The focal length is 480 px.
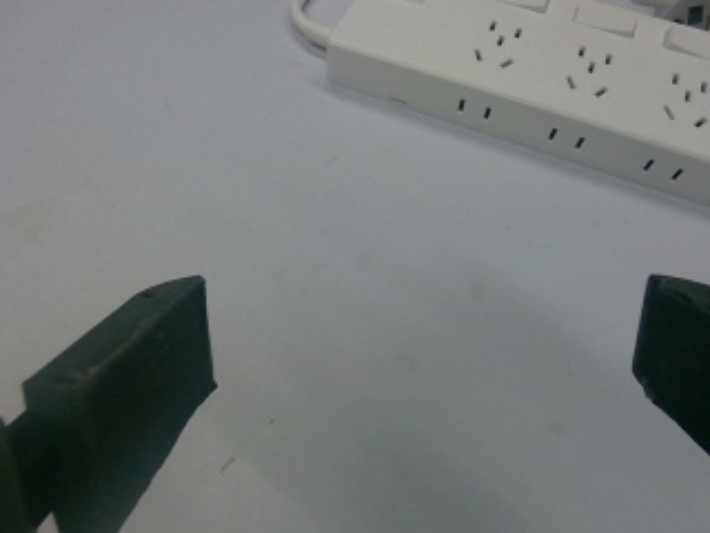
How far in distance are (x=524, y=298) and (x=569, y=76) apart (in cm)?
10.8

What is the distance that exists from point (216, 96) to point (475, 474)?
207mm

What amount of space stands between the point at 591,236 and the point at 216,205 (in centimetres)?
16.3

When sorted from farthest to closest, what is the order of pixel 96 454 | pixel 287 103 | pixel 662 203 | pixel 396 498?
pixel 287 103 > pixel 662 203 > pixel 396 498 > pixel 96 454

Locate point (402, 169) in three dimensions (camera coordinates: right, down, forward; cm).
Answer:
(2.2, -4.4, 22.0)

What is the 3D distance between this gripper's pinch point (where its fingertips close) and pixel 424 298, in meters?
0.079

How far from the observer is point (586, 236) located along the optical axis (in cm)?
20.3

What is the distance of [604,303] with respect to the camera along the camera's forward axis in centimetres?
18.8

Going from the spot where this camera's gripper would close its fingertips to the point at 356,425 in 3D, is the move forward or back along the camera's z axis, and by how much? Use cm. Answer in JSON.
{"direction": "forward", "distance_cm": 5.6}

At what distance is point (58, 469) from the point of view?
0.203ft

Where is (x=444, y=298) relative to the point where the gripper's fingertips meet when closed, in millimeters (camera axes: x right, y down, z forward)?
(22, 6, 78)

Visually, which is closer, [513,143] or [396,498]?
[396,498]

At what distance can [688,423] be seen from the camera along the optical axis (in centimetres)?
7.9

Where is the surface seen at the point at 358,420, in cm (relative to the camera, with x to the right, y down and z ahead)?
(0.1, 5.4, 16.8)

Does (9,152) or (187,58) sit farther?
(187,58)

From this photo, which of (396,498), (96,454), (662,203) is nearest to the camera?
(96,454)

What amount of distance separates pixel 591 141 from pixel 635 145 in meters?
0.018

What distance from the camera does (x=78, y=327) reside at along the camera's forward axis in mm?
186

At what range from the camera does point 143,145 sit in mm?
228

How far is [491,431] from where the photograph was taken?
166 mm

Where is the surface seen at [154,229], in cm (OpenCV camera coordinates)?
(-8.4, -1.5, 20.6)

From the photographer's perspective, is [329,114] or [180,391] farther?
[329,114]

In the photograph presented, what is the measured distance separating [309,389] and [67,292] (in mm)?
104

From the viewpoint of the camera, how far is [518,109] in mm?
213

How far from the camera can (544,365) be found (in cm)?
17.7

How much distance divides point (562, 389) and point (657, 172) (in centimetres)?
11.1

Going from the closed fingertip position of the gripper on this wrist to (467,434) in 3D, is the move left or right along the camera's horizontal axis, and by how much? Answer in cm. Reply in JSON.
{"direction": "right", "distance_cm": 2.5}
